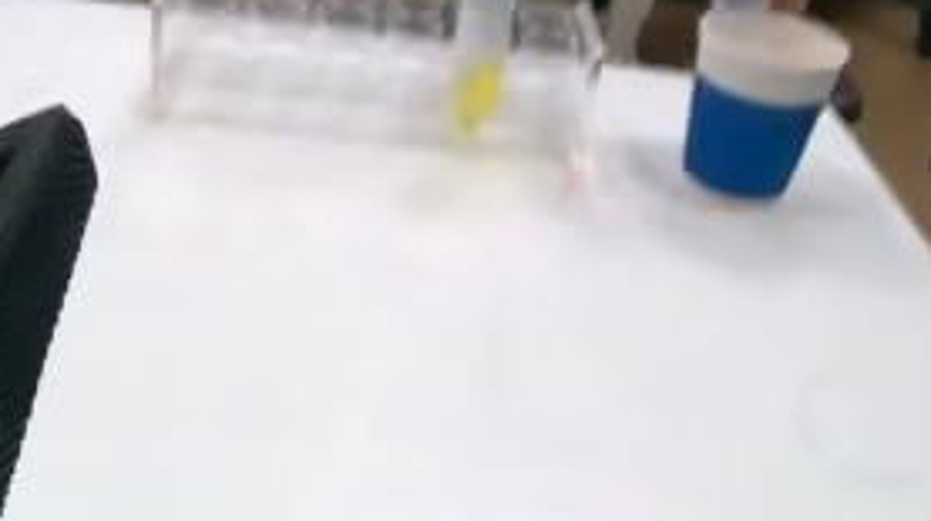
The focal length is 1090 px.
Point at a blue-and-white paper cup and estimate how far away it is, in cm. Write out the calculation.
Location: (771, 55)
Opposite edges: (754, 200), (778, 13)
Apparent span = sqrt((778 - 754)^2 + (200 - 13)^2) = 189 px
True span: about 10.3 cm
Distance = focal length * true span / apparent span = 1090 * 10.3 / 189 = 59.4 cm
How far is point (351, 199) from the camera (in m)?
0.553
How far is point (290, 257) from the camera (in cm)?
50.1
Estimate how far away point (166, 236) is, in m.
0.502
